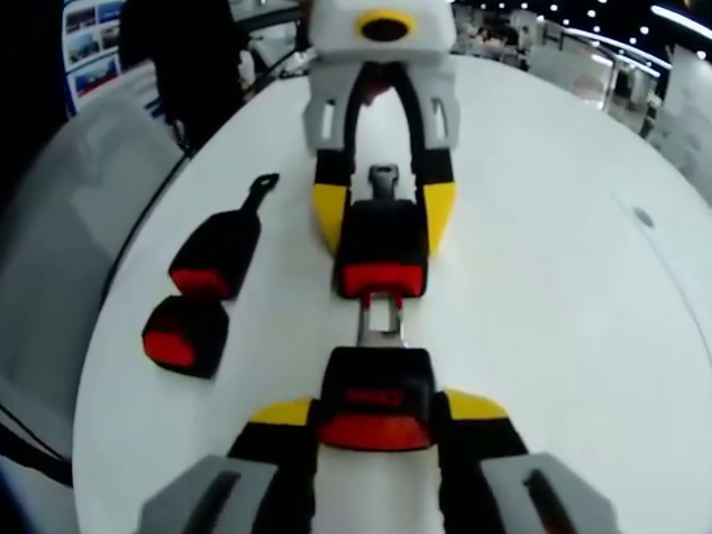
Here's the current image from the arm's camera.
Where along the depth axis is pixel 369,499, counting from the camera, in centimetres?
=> 9.2 centimetres
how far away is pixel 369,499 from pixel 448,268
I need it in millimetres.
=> 145 millimetres
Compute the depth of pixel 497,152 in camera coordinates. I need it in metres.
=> 0.284 metres
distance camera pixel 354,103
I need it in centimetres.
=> 14.8 centimetres
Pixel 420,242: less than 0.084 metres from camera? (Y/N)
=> N
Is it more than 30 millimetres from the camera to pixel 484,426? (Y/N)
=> Y
